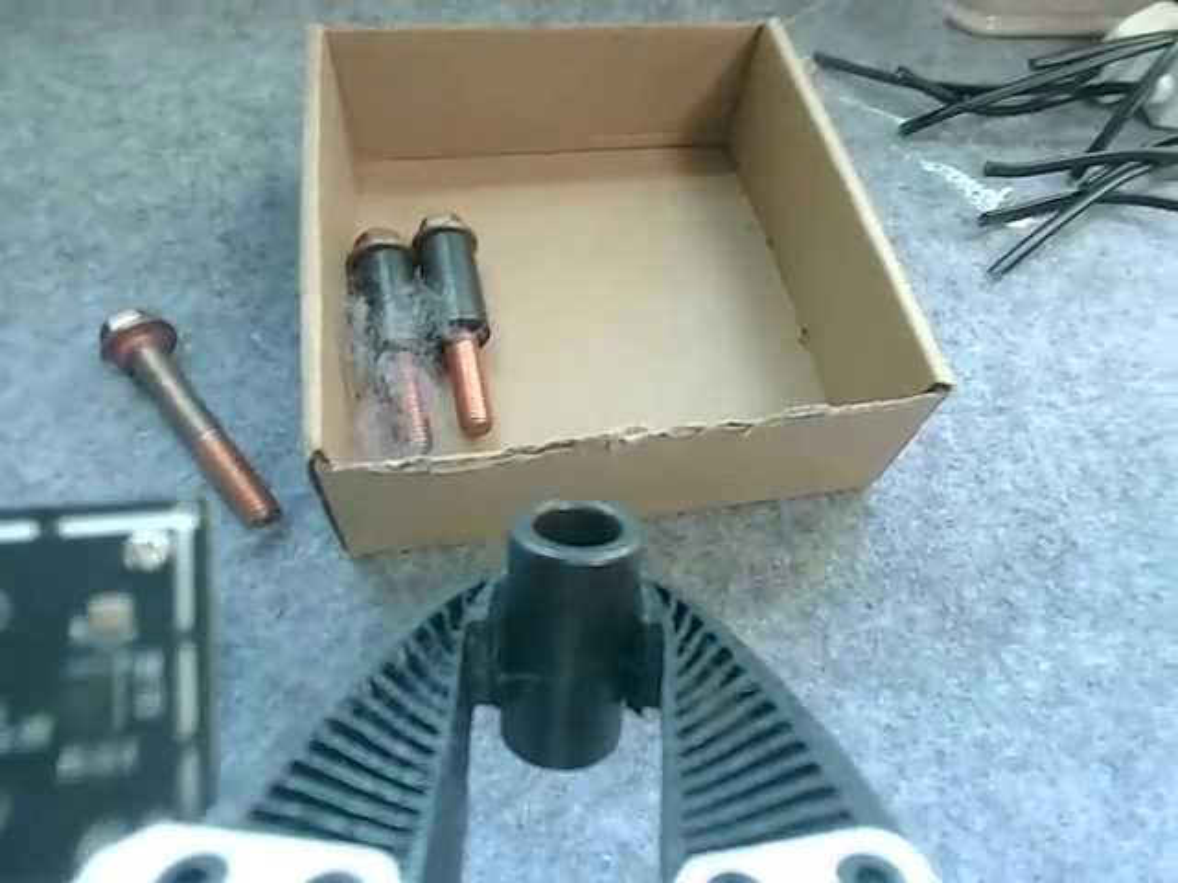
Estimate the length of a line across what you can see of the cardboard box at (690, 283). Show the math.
Physical size ≈ 15.3 cm
Opposite edges: (304, 292), (902, 279)
Size in the image = √((902 − 304)² + (292 − 279)²) = 598 px
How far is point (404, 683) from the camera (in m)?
0.101
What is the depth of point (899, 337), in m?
0.221
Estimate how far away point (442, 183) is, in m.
0.292
